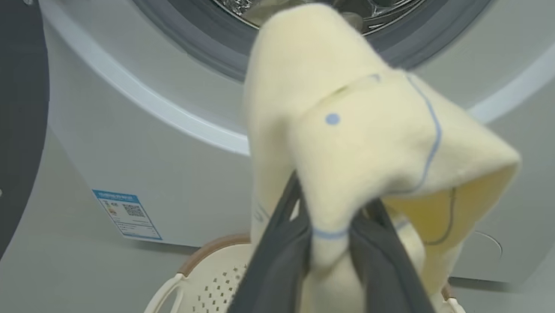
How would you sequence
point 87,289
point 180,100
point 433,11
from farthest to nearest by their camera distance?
point 87,289 → point 180,100 → point 433,11

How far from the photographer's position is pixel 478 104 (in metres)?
0.298

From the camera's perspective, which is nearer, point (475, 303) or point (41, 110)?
point (41, 110)

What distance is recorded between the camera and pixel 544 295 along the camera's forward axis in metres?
0.468

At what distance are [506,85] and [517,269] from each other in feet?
0.922

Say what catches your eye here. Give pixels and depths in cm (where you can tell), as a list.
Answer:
- held garment (368,132)
- washing machine door (13,109): 29.2 cm

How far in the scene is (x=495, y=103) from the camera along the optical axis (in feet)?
0.939

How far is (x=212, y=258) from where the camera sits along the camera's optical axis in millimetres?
428

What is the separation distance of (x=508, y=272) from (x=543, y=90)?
0.287m

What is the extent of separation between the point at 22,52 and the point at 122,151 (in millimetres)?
163

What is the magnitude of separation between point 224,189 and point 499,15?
33.2 centimetres

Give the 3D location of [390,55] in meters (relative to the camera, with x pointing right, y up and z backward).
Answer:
(0.096, 0.085, -0.297)

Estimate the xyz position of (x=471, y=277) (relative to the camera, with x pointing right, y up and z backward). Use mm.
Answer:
(257, -162, -471)

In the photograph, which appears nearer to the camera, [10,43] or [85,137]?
[10,43]

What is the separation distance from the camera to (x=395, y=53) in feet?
0.961

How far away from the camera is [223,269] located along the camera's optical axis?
1.466ft

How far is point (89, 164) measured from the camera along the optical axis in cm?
46.5

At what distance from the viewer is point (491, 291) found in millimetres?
484
